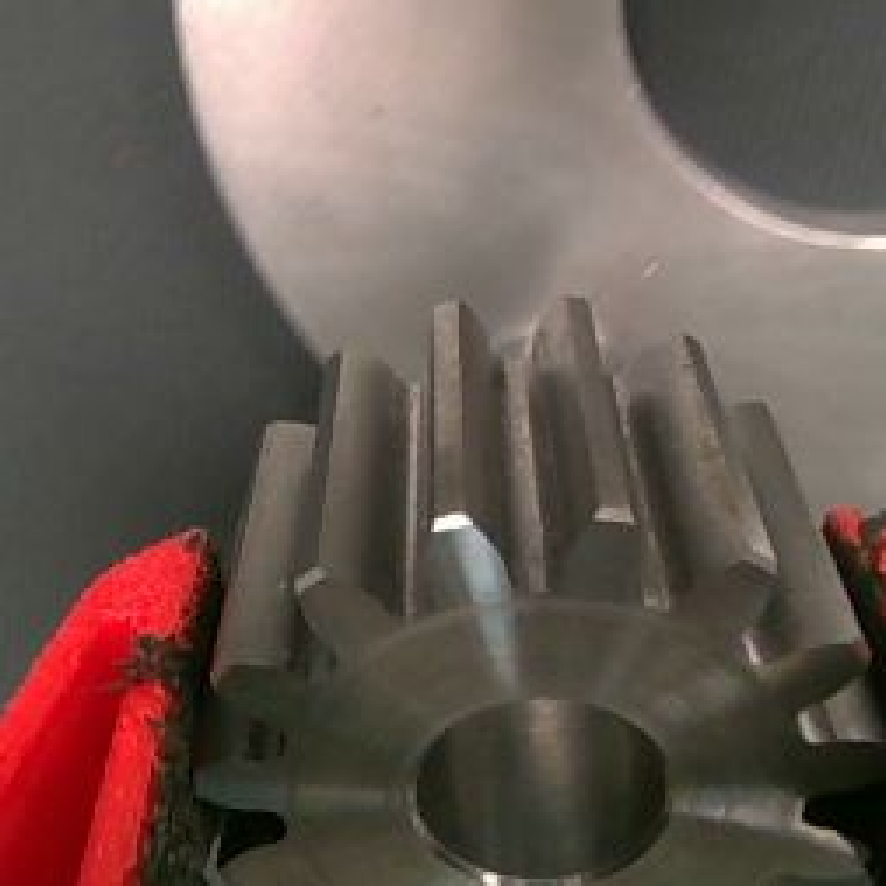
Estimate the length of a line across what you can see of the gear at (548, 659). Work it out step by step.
Actual size ≈ 3.9 cm
Opposite edges: (223, 623), (867, 696)
Size in pixels = sqrt((867 - 223)^2 + (696 - 623)^2) = 648 px
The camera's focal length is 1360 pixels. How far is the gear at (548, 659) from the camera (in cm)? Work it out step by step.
Distance from the camera = focal length * actual size / size in pixels = 1360 * 3.9 / 648 = 8.2 cm
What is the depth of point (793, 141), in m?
0.14
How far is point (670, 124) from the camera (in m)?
0.14
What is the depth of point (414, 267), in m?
0.14
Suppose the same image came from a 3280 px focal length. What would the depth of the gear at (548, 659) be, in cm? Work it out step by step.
Distance from the camera = focal length * actual size / size in pixels = 3280 * 3.9 / 648 = 19.7 cm
